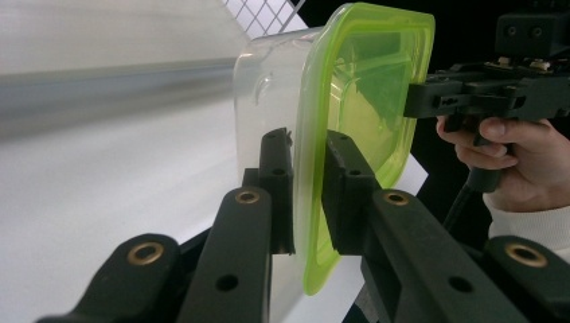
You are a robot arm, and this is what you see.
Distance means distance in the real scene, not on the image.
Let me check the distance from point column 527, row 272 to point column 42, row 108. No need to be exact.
Just about 27 cm.
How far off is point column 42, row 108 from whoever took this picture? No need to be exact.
I'd say 21 cm.
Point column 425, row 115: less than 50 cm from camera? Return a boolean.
true
